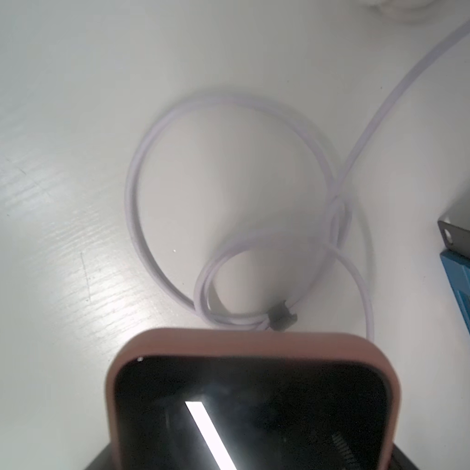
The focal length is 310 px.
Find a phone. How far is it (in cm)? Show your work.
Position in the image: (253, 422)
Edges: (111, 441), (392, 441)
Span in pixels = 392 - 111 = 281 px
Physical span ≈ 7.2 cm
Depth = focal length × physical span / span in pixels = 310 × 7.2 / 281 = 7.9 cm
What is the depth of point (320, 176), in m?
0.17
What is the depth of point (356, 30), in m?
0.15
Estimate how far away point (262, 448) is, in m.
0.08
